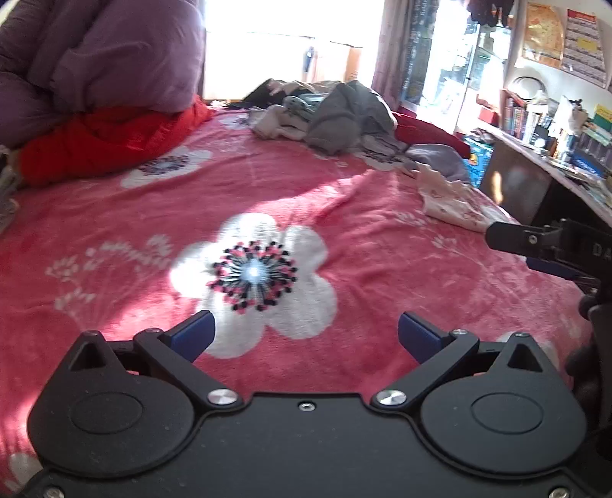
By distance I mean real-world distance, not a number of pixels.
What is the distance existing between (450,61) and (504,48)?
1.476ft

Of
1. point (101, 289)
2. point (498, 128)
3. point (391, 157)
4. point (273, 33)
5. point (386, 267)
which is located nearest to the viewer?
point (101, 289)

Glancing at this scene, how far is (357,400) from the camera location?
61 mm

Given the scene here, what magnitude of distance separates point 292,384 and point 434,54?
90.65 inches

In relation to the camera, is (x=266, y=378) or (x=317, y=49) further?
(x=317, y=49)

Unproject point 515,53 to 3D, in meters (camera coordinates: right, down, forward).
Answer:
(1.425, -1.331, 1.204)

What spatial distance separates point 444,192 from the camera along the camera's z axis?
0.59 metres

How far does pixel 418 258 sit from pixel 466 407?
405mm

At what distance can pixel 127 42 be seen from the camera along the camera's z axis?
40.6cm

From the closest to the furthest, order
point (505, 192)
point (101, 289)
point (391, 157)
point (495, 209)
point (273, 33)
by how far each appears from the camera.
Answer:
point (101, 289) → point (495, 209) → point (391, 157) → point (505, 192) → point (273, 33)

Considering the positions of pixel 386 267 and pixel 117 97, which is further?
pixel 117 97

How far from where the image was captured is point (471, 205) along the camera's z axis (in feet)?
1.90

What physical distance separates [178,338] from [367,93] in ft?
2.87

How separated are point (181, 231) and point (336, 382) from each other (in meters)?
0.30

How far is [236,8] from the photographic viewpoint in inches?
94.46

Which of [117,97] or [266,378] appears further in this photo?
[117,97]

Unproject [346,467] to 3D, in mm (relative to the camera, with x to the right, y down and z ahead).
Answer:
(7, 41, 41)

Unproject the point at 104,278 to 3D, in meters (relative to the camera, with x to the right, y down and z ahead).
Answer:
(-0.268, 0.040, 0.305)

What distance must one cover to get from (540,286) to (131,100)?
3.118 feet

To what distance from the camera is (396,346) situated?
0.30 m

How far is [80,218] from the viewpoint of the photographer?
38.0cm

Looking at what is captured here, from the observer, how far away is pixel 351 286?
367 millimetres

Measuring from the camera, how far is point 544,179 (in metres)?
0.86
